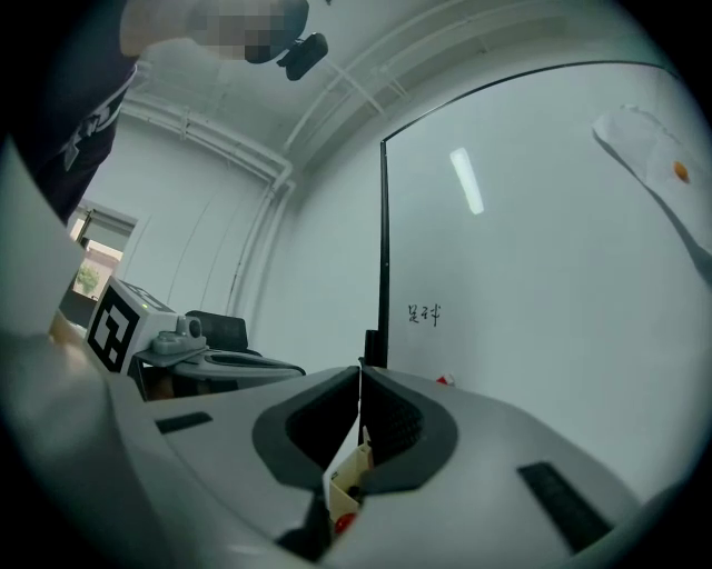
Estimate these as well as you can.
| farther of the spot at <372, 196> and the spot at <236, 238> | the spot at <236, 238> |
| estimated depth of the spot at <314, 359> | 94.4 cm |
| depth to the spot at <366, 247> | 89.0 cm |
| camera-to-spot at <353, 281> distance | 88.9 cm |
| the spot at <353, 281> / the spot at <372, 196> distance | 57.0 cm |
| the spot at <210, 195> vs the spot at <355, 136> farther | the spot at <355, 136> |
